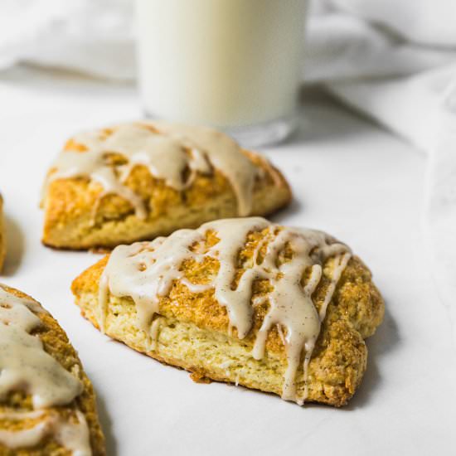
Can you measure the glazed scone at pixel (241, 307) to the glass base at pixel (257, 130)?
[A] 97mm
[B] 191mm
[C] 377mm

B

I'd like to know which is nearer the camera: the glazed scone at pixel (241, 307) or the glass base at pixel (257, 130).
[A] the glass base
[B] the glazed scone

B

What's the real length of the glazed scone at pixel (241, 307), longest dimension?
[A] 172mm
[B] 584mm
[C] 316mm
[D] 93mm

D

Actual length of the glass base at pixel (257, 130), please.
[A] 68mm
[B] 33mm

A

